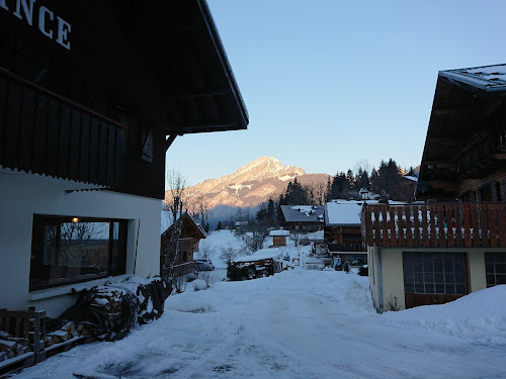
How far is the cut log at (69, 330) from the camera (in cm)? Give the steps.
Endpoints: (65, 323), (74, 336)
Actual size ≈ 28.2 cm
Size in the image = √((74 − 65)² + (336 − 323)²) = 16 px
Focal length ≈ 350 px
Depth = focal length × actual size ÷ size in the image = 350 × 28.2 ÷ 16 = 616.9 cm
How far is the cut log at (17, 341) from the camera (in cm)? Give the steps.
Endpoints: (6, 337), (28, 344)
Actual size ≈ 35.5 cm
Size in the image = √((28 − 6)² + (344 − 337)²) = 23 px
Depth = focal length × actual size ÷ size in the image = 350 × 35.5 ÷ 23 = 540.2 cm
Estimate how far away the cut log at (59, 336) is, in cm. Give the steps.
Endpoints: (47, 335), (67, 332)
Actual size ≈ 35.5 cm
Size in the image = √((67 − 47)² + (335 − 332)²) = 20 px
Depth = focal length × actual size ÷ size in the image = 350 × 35.5 ÷ 20 = 621.2 cm
